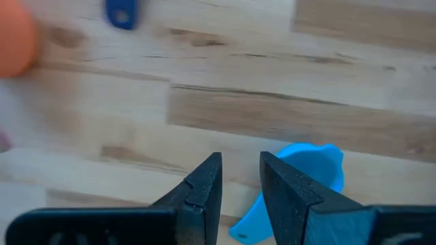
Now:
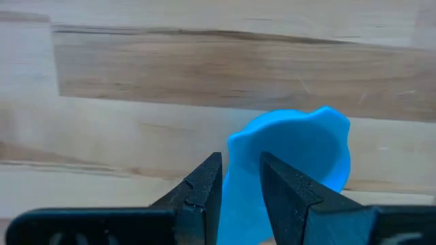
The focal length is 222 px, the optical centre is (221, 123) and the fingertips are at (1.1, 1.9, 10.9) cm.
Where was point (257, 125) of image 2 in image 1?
[286, 152]
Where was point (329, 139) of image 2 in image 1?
[330, 163]
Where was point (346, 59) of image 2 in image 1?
[343, 114]
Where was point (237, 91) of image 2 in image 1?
[274, 129]
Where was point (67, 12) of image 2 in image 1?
[180, 77]
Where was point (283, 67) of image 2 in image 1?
[303, 116]
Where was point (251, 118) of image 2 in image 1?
[283, 147]
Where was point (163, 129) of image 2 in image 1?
[226, 149]
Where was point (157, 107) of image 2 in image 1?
[224, 135]
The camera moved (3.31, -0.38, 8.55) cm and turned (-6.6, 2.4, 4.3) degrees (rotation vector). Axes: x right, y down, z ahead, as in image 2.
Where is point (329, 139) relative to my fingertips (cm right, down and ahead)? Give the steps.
In image 1: (330, 163)
Lens distortion: small, but the shift is too small to rely on once the turn is undone
Depth by eye ≈ 11.0 cm
Right of the camera = (x - centre x) × depth / focal length = (329 - 221) × 11.0 / 222 = 5.4 cm
Down from the camera = (y - centre y) × depth / focal length = (139 - 123) × 11.0 / 222 = 0.8 cm
From the fingertips = (right, down, depth) - fingertips = (5.4, 0.8, 11.0) - (1.1, 1.9, 10.9) = (4.3, -1.1, 0.1) cm
If I closed now, would that point be between the fingertips? maybe
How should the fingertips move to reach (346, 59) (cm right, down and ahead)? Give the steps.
In image 1: (343, 114)
Lens distortion: small
Corrected for the turn = (343, 114) rotated by (6.6, -2.4, -4.3) degrees = (331, 80)
Shift in y = 80 - 59 = 21 px
Pixels from centre = 80 - 123 = -43 px
Depth = (focal length × move down - pixels from centre × move ahead) / shift = (222 × (-0.38) - (-43) × 8.55) / 21 = (-84.36 - (-367.65)) / 21 = 283.29 / 21 = 13.5 cm
Right of the camera = (x - centre x) × depth / focal length = (346 - 221) × 13.5 / 222 = 7.6 cm
Down from the camera = (y - centre y) × depth / focal length = (59 - 123) × 13.5 / 222 = -3.9 cm
From the fingertips = (right, down, depth) - fingertips = (7.6, -3.9, 13.5) - (1.1, 1.9, 10.9) = (6.5, -5.8, 2.6) cm
If I closed now, would that point be between the fingertips? no
